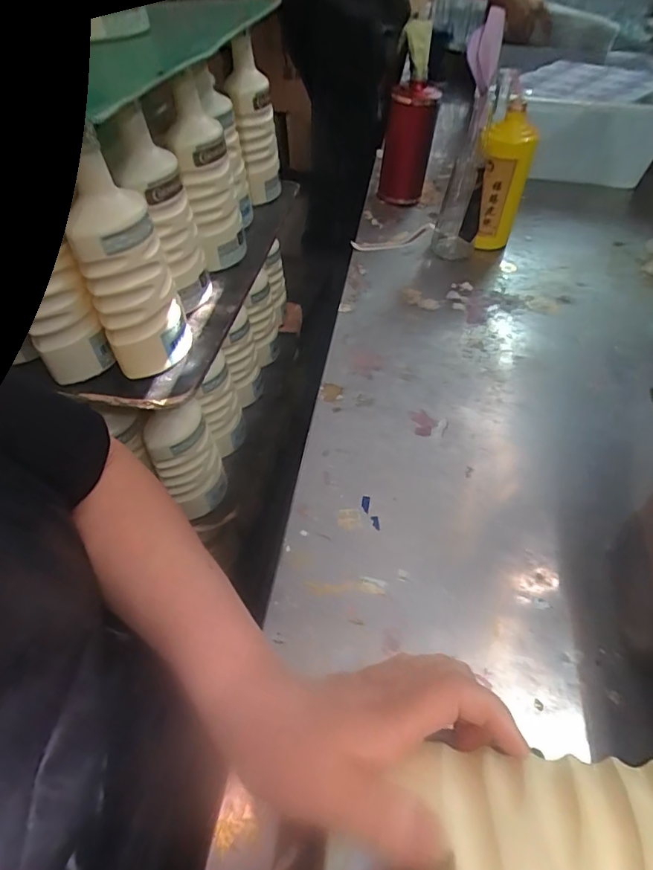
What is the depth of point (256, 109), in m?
0.694
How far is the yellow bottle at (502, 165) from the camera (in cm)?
71.3
